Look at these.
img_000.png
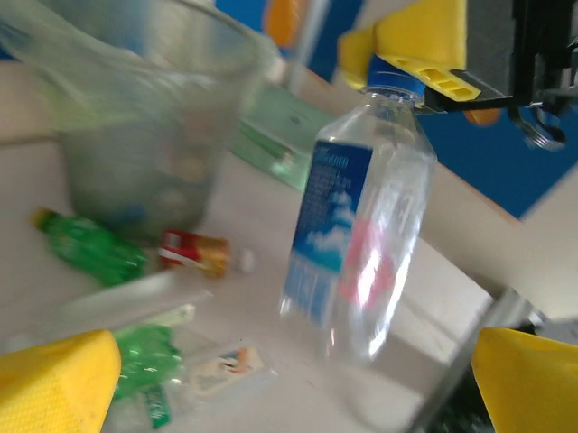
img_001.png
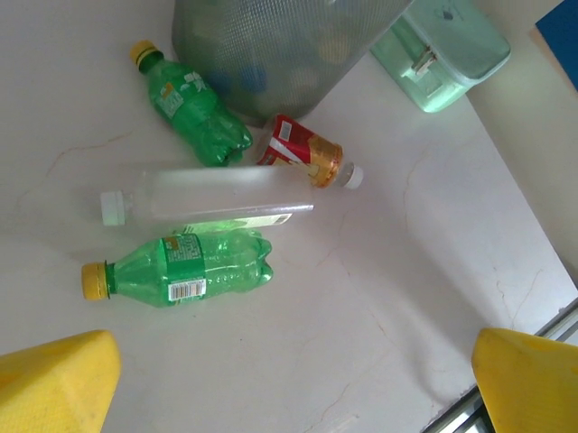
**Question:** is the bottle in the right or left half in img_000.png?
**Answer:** left

